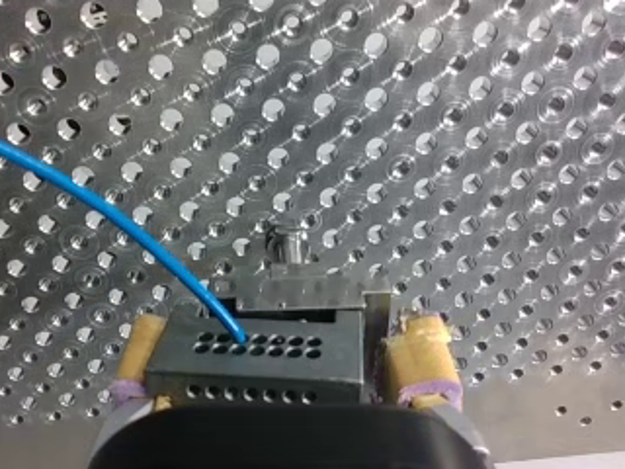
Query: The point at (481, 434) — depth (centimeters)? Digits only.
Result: 33
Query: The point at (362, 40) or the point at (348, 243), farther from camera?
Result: point at (348, 243)
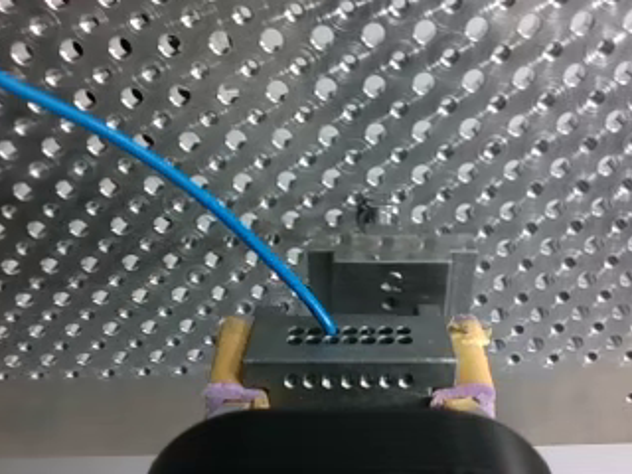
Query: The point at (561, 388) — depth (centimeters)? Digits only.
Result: 32
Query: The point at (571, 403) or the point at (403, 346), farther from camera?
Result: point at (571, 403)
